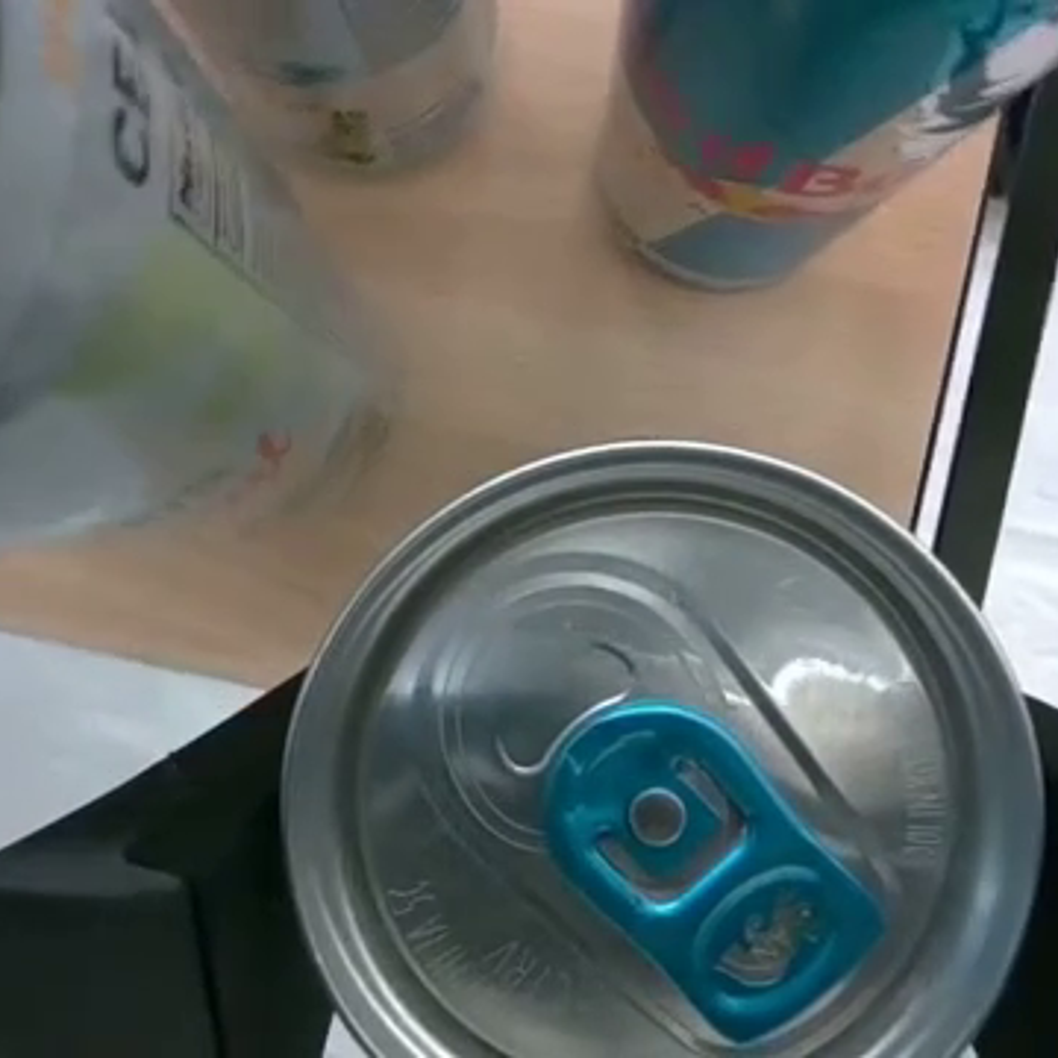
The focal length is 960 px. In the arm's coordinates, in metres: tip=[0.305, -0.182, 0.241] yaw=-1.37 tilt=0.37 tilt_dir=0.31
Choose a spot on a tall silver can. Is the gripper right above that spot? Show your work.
Tall silver can: at (662, 794)
Where the gripper would land: (649, 691)
Error right in the picture ≈ 0.000 m
Error up in the picture ≈ -0.001 m
Picture right, in the arm's axes = (cos(yaw), sin(yaw)) = (cos(-1.37), sin(-1.37)) = (0.199, -0.980)
Picture up, in the arm's axes = (-sin(yaw), cos(yaw)) = (0.980, 0.199)
Move = error right × picture right + error up × picture up = 0.000 × (0.199, -0.980) + (-0.001) × (0.980, 0.199) = (-0.001, 0.000) m
Goal = tip + move = (0.305, -0.182) + (-0.001, 0.000) = (0.304, -0.182) m
Distance to move = √((-0.001)² + 0.000²) = 0.001 m
Lined up (within 0.02 m)? 0.001 < 0.02, so yes
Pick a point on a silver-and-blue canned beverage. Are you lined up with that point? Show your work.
Silver-and-blue canned beverage: at (368, 69)
Where the gripper would land: (649, 691)
Error right in the picture ≈ -0.042 m
Error up in the picture ≈ 0.091 m
Picture right, in the arm's axes = (cos(yaw), sin(yaw)) = (cos(-1.37), sin(-1.37)) = (0.199, -0.980)
Picture up, in the arm's axes = (-sin(yaw), cos(yaw)) = (0.980, 0.199)
Move = error right × picture right + error up × picture up = -0.042 × (0.199, -0.980) + 0.091 × (0.980, 0.199) = (0.081, 0.059) m
Goal = tip + move = (0.305, -0.182) + (0.081, 0.059) = (0.386, -0.123) m
Distance to move = √(0.081² + 0.059²) = 0.100 m
Lined up (within 0.02 m)? 0.100 ≥ 0.02, so no
